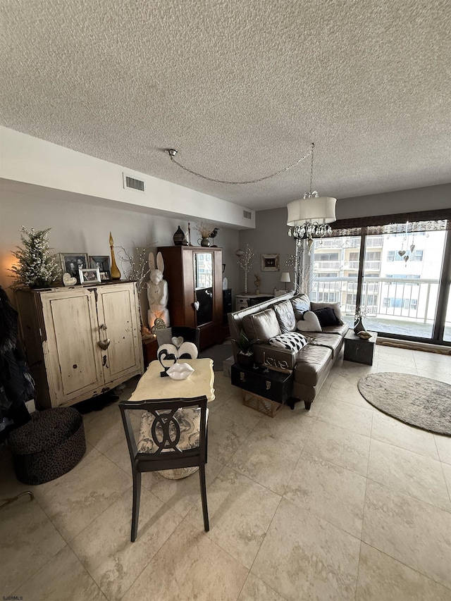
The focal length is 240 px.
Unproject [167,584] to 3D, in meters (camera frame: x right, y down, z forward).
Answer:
(-0.28, 1.38, 1.16)

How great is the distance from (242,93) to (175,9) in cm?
63

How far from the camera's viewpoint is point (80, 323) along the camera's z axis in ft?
7.65

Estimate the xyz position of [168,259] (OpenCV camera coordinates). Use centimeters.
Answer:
(-87, -63, 365)

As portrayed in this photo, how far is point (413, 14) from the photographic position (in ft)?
3.40

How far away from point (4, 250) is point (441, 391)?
4.86 metres

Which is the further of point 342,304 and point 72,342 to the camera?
point 342,304

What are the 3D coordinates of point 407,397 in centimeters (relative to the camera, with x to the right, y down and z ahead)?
(204, 108, 267)

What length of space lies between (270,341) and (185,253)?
1850 millimetres

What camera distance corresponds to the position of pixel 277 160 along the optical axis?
2.63 metres

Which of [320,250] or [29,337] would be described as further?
[320,250]

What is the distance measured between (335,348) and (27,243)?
3.56 m

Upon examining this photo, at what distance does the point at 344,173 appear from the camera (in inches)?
121

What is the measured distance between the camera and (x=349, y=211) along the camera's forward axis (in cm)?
437

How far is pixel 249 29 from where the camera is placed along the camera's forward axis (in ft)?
3.60

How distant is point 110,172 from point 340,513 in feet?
11.6

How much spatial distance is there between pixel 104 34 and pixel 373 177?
341cm

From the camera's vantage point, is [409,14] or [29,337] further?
[29,337]

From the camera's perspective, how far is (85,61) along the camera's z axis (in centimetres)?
126

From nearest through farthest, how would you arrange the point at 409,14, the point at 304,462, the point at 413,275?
the point at 409,14 < the point at 304,462 < the point at 413,275

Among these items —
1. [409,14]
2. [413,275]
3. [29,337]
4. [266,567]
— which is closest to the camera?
[409,14]

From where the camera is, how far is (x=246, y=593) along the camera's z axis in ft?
3.68

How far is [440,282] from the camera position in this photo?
3.96 m
